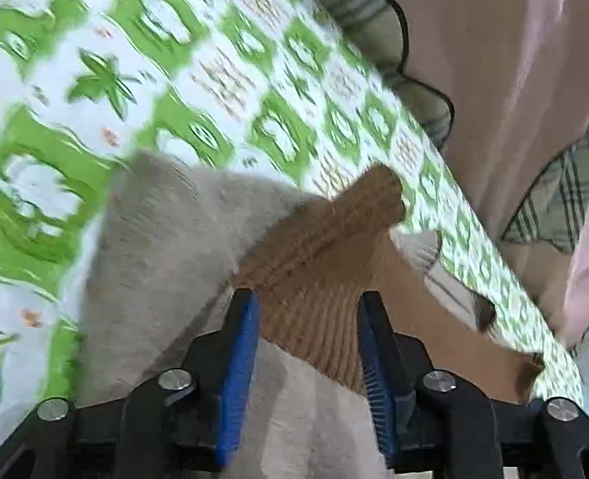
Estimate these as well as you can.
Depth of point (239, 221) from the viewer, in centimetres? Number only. 14.0
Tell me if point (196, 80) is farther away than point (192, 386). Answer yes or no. yes
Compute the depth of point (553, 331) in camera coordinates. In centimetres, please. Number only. 75.7
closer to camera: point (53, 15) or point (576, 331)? point (53, 15)
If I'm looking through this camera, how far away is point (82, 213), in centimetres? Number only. 10.1
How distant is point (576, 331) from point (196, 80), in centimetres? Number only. 98.7
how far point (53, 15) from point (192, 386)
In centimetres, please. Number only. 12.2
